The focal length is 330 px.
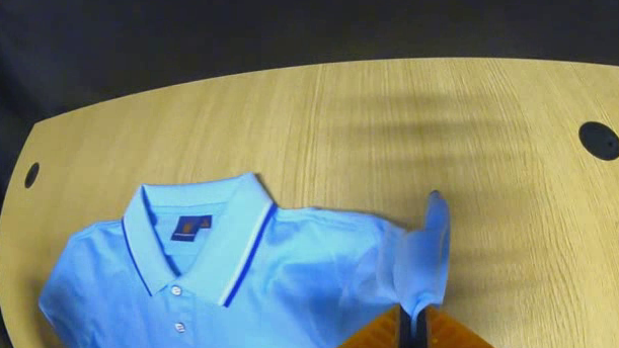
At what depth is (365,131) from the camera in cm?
30.6

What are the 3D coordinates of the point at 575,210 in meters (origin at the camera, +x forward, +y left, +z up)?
(0.203, -0.221, -0.039)

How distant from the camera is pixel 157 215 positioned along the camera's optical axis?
0.303 metres

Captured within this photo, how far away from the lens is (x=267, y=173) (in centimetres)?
30.5

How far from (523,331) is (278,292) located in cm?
18.8

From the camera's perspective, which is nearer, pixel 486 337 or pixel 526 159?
pixel 486 337

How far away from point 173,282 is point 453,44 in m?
0.397

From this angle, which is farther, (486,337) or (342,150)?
(342,150)

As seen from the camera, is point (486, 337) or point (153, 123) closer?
point (486, 337)

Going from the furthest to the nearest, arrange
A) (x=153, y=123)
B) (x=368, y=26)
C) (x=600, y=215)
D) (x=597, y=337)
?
(x=153, y=123) → (x=368, y=26) → (x=600, y=215) → (x=597, y=337)

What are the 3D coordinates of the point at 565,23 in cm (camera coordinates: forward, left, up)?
(23.5, -26.6, 19.5)

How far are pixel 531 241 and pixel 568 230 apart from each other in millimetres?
38

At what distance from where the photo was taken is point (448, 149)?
0.891 feet

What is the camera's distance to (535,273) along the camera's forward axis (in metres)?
0.190

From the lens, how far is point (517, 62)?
312 millimetres

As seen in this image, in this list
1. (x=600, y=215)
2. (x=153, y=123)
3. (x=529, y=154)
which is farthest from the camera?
(x=153, y=123)

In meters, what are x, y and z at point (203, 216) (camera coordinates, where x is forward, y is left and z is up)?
(0.288, 0.101, -0.044)

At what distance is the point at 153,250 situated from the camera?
0.276m

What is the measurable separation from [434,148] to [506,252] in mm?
124

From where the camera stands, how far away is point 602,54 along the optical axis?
25.6 centimetres

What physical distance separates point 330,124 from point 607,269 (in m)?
0.300

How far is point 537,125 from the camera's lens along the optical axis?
259 mm

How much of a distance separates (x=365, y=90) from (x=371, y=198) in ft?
0.479
